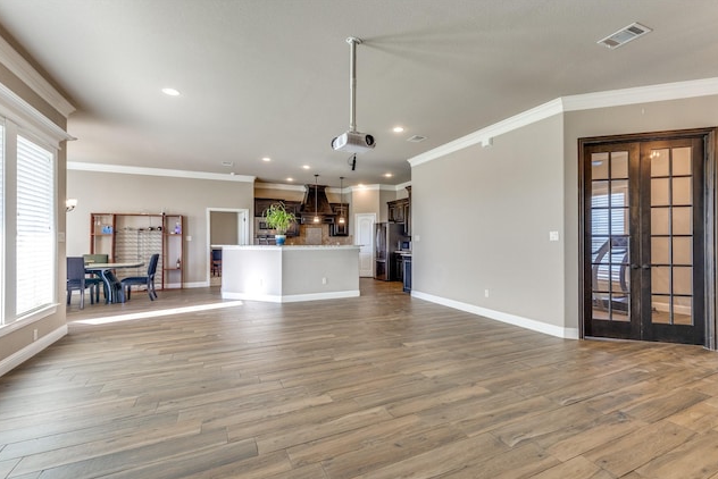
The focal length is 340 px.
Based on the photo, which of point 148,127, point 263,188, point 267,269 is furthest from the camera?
point 263,188

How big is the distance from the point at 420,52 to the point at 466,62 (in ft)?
1.68

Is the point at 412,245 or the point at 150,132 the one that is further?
the point at 412,245

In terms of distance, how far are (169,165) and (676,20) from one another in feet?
27.6

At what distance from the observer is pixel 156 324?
15.6ft

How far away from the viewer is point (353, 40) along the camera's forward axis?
9.27 ft

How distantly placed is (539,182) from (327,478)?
422 centimetres

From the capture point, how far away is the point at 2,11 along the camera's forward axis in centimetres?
246

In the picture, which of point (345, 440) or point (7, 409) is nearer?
point (345, 440)

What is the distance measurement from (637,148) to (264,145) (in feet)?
17.9

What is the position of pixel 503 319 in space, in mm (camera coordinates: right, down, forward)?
(2098, 1160, 4896)

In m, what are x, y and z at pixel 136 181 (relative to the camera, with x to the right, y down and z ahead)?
(-5.24, -1.38, 7.95)

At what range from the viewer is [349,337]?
411cm

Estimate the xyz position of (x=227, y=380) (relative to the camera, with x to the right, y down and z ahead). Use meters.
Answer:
(-1.11, 1.20, 2.85)

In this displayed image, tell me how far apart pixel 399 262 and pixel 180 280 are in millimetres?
5839

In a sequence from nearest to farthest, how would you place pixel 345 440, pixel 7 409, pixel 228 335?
pixel 345 440 < pixel 7 409 < pixel 228 335

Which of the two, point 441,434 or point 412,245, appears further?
point 412,245

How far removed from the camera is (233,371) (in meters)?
3.05

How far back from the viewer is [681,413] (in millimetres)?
2318

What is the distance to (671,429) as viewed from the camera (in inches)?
83.8

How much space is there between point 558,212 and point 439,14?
2.84 metres

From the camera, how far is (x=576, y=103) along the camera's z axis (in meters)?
4.07

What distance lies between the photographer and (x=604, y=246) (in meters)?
4.07
